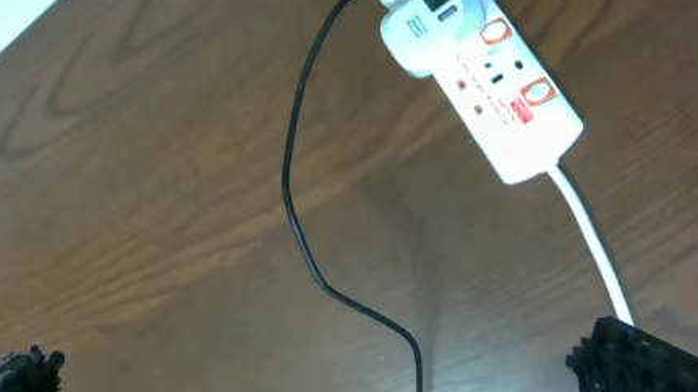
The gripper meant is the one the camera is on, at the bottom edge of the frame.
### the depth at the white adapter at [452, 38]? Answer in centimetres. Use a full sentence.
The distance between the lens and the white adapter at [452, 38] is 36.3 cm.

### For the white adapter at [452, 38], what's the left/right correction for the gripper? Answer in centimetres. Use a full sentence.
Taken left-right from the claw, the white adapter at [452, 38] is located 10.3 cm to the right.

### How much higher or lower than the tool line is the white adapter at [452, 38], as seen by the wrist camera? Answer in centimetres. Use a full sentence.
The vertical component of the white adapter at [452, 38]'s offset from the gripper axis, in the wrist image, is 1.5 cm up.

